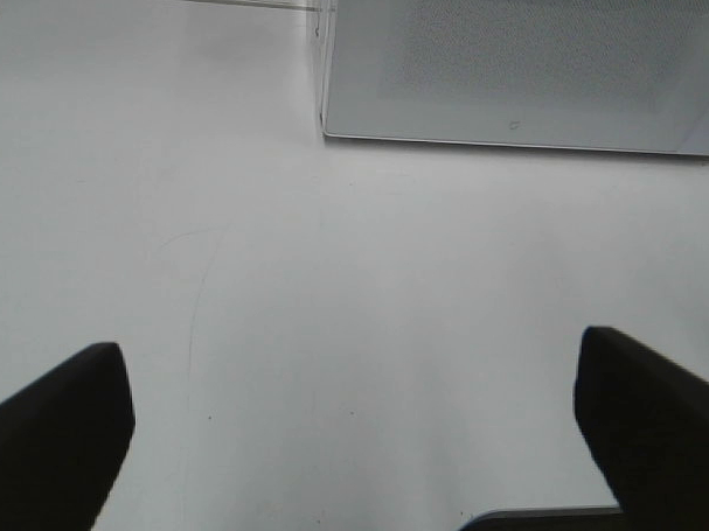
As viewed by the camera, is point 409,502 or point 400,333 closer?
point 409,502

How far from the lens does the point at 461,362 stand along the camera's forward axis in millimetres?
414

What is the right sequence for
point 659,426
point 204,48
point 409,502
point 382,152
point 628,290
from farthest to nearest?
point 204,48 → point 382,152 → point 628,290 → point 409,502 → point 659,426

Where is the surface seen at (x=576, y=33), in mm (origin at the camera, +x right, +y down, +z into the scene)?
(174, -183, 450)

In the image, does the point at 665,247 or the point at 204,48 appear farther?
the point at 204,48

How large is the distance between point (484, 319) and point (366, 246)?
10.9 cm

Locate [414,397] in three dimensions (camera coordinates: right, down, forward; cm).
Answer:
(4.0, 8.9, 39.4)

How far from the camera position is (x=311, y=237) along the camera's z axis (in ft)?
1.537

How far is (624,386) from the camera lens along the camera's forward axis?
4.11 inches

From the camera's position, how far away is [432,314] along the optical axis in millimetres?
436

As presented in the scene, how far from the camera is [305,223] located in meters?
0.477

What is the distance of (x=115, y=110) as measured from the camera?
538 millimetres

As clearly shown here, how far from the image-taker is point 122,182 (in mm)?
485

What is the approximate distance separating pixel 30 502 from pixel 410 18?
16.55 inches

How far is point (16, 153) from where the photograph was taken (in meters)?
0.492

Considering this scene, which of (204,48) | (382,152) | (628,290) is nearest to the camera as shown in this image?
(628,290)

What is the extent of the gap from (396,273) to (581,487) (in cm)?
19.1

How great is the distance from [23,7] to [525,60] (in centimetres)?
53.4

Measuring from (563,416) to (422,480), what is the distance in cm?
11.0

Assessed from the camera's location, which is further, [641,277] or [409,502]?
[641,277]

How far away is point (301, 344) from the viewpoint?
1.342ft

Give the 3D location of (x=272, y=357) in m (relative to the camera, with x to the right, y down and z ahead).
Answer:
(-0.056, 0.064, 0.401)

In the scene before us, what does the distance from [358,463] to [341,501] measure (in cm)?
2.4
